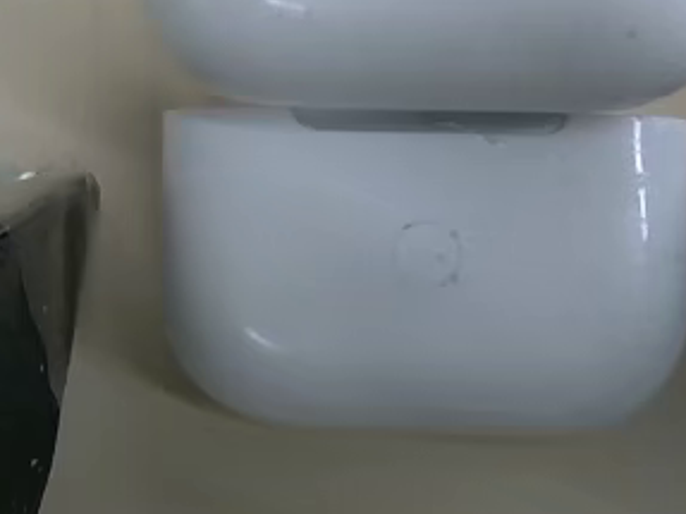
(1) The white case near x=429, y=158 is how far from the camera?
Solution: approx. 8.3 cm
(2) Distance from the point at x=72, y=209 to the white case near x=429, y=158?
Solution: approx. 3.4 cm
(3) From this vantage point, how far off is the point at x=350, y=99?
Solution: approx. 8.0 cm
(4) 3.5 cm: is the point at x=605, y=371 farther than that from the camera?
Solution: yes
(5) Measure the straight-line distance from the point at x=605, y=371 to the point at x=648, y=75.
Solution: approx. 2.6 cm
